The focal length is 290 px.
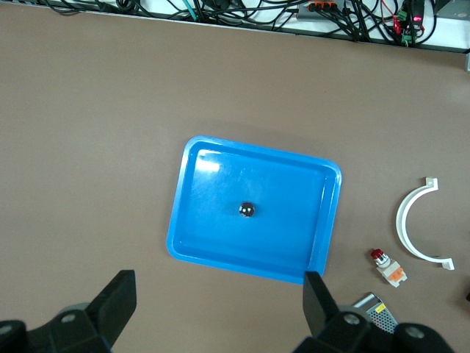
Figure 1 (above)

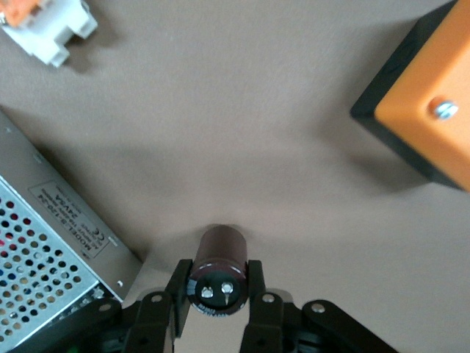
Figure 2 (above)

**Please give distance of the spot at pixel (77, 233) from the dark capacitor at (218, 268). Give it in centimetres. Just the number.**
7.9

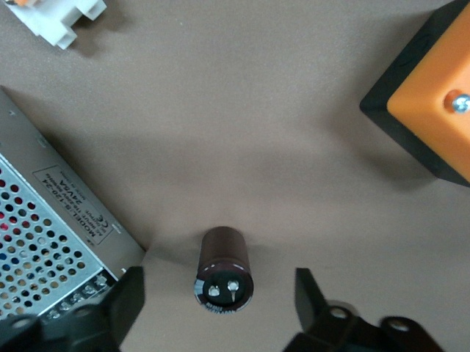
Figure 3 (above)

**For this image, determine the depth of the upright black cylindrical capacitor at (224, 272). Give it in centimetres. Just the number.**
14.0

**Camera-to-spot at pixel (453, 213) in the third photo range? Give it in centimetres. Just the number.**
18.8

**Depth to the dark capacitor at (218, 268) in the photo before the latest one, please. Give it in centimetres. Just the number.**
13.3

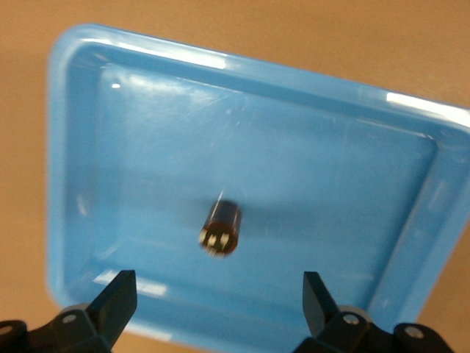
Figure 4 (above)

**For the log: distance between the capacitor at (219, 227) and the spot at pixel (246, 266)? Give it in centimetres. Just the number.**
8.1

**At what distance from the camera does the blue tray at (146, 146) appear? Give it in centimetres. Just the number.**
24.8

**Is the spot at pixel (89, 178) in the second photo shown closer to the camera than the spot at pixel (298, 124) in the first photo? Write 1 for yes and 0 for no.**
1

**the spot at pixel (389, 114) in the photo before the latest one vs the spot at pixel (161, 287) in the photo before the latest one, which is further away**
spot at pixel (161, 287) in the photo before the latest one

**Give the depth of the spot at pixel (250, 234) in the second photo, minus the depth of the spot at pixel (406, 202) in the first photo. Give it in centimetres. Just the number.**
-42.0

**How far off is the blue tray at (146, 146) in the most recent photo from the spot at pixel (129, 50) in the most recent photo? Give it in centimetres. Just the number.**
7.9

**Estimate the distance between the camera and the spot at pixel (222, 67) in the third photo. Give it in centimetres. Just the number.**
16.1

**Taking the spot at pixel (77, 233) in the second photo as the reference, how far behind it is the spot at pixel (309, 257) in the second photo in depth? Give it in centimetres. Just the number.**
4.0

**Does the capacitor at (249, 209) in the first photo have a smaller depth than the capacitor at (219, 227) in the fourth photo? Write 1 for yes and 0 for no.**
0

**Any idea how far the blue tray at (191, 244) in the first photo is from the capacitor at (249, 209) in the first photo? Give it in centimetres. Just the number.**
15.2

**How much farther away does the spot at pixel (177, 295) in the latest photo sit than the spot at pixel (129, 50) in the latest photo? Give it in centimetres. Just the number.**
9.4

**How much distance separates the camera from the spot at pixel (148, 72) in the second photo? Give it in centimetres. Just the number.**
16.1

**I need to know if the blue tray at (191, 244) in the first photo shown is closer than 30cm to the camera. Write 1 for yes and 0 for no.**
0

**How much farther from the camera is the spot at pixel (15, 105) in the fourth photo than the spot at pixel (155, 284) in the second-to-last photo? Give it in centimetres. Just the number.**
5.9

